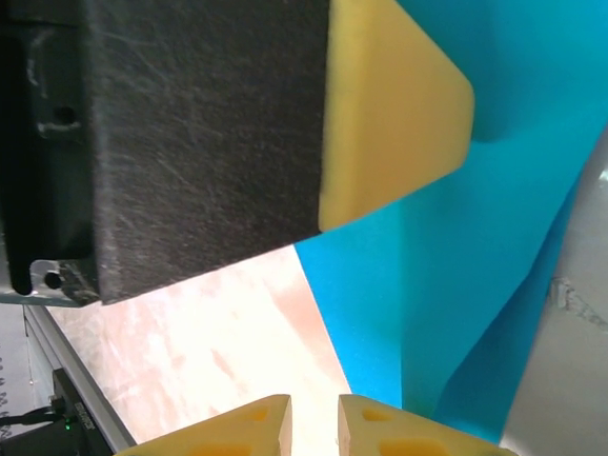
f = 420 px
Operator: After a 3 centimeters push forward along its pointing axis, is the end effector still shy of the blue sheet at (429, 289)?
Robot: No
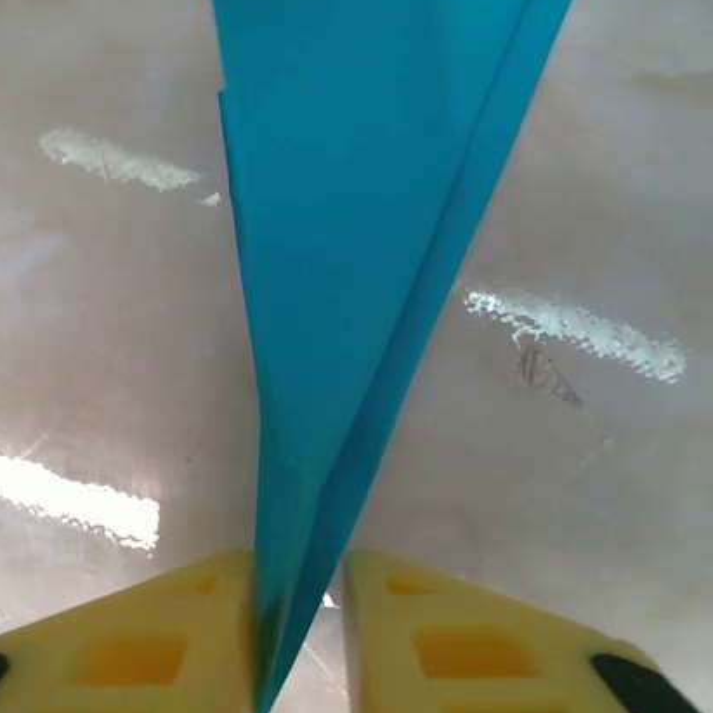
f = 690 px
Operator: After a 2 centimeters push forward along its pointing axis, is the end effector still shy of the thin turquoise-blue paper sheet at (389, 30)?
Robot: Yes
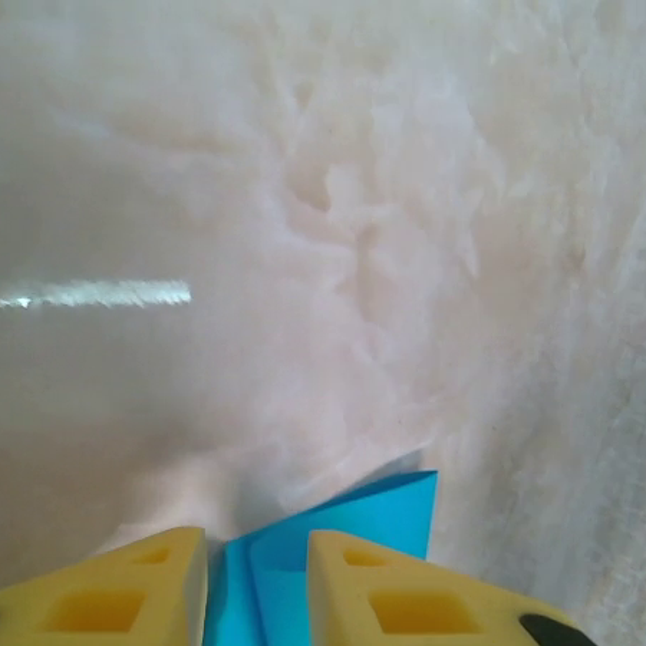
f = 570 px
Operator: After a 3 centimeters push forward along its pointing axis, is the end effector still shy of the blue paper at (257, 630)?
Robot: No
